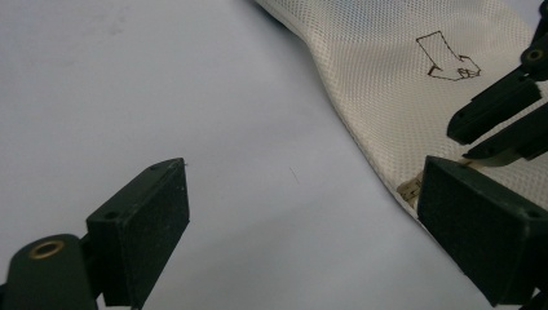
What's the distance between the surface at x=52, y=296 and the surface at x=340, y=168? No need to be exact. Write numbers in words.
Sixteen centimetres
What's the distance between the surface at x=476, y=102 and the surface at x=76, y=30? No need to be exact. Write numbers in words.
Thirty-one centimetres
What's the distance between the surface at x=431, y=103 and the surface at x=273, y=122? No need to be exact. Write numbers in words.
Thirteen centimetres
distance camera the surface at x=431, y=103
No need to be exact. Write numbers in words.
Twenty-three centimetres
